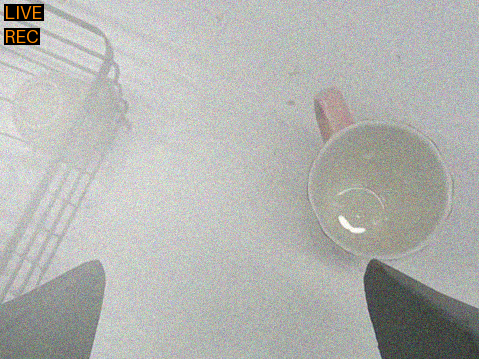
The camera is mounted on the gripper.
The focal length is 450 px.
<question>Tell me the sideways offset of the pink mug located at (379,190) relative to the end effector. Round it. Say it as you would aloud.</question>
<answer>Ten centimetres right</answer>
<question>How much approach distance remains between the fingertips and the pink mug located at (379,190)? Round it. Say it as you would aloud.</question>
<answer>Thirteen centimetres</answer>
